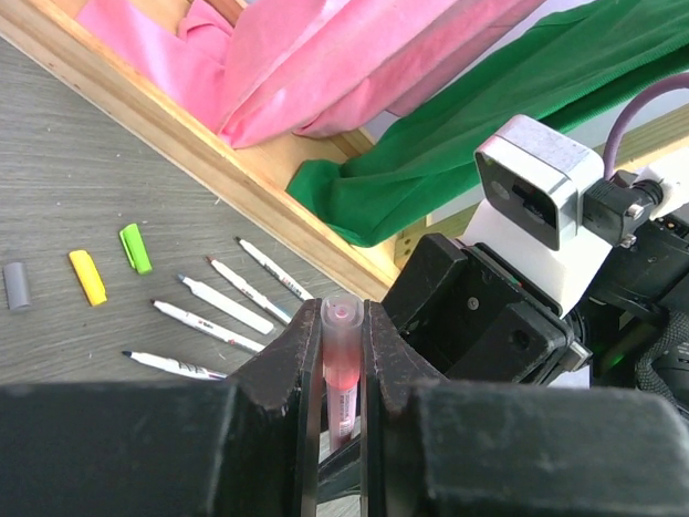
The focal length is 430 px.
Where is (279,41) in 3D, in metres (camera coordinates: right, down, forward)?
(-0.050, -0.168, 0.335)

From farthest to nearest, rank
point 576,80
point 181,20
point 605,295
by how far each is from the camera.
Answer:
point 181,20, point 576,80, point 605,295

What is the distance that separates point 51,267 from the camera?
0.310 m

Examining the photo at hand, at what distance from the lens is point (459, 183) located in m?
0.422

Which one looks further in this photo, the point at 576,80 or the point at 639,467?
the point at 576,80

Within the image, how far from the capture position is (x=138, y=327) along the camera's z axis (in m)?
0.342

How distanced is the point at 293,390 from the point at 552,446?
50 mm

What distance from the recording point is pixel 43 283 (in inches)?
11.88

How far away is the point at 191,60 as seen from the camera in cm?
44.6

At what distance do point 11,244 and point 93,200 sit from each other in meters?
0.070

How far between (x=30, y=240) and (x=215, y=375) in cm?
17.1

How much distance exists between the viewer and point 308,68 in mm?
386

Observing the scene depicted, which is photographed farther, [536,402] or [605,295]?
[605,295]

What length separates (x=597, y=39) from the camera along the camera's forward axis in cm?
41.5

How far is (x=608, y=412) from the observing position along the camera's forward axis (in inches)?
1.31

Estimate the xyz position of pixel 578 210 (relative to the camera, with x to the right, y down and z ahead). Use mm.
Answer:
(84, -17, 154)

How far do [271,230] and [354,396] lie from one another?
13.62 inches

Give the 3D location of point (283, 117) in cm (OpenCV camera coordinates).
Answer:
(-6.5, -15.1, 46.6)

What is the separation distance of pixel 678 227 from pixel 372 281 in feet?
1.208

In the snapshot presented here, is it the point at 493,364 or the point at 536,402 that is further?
the point at 493,364

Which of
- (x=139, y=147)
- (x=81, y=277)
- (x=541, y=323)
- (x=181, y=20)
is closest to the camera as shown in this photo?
(x=541, y=323)

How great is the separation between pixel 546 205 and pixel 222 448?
0.481 feet

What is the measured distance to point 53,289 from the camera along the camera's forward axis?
30.5 centimetres
